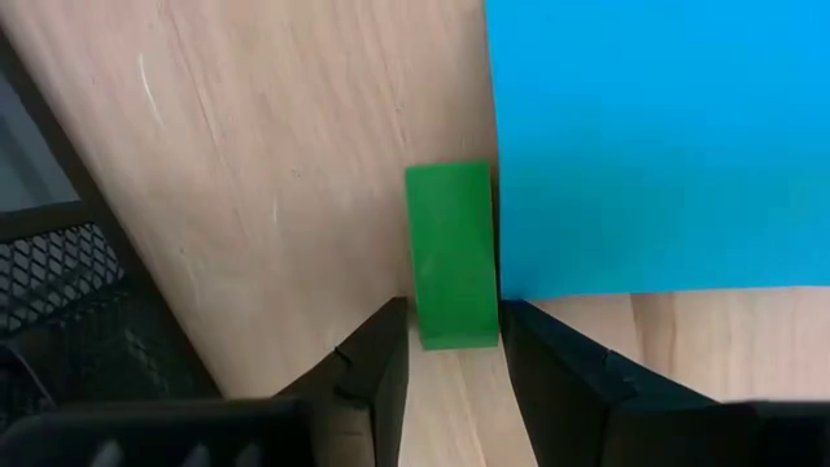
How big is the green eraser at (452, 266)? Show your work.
Physical size ≈ 4.4 cm
Opposite edges: (446, 164), (458, 346)
Size in the image = sqrt((458 - 446)^2 + (346 - 164)^2) = 182 px
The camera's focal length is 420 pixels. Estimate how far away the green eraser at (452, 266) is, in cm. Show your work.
Depth = focal length * physical size / size in the image = 420 * 4.4 / 182 = 10.2 cm
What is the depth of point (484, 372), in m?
0.11
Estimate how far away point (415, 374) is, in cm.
10.9
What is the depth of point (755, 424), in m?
0.04
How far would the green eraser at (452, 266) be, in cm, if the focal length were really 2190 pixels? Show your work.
Depth = focal length * physical size / size in the image = 2190 * 4.4 / 182 = 52.9 cm
